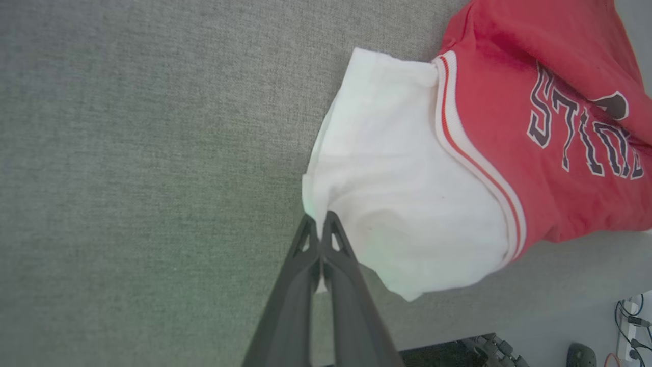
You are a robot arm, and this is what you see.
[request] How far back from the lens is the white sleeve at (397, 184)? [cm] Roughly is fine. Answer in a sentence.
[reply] From the viewpoint of this photo, the white sleeve at (397, 184) is 13 centimetres away.
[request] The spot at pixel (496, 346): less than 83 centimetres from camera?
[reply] Yes.
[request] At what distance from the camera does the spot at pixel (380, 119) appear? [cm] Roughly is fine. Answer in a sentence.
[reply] The spot at pixel (380, 119) lies at roughly 13 centimetres from the camera.
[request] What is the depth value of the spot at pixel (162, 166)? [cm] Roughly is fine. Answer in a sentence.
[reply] The range from the camera to the spot at pixel (162, 166) is 11 centimetres.
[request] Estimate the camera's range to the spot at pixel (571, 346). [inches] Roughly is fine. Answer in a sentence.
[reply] Relative to the camera, the spot at pixel (571, 346) sits at a depth of 27 inches.
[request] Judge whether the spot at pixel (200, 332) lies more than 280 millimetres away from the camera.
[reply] No.
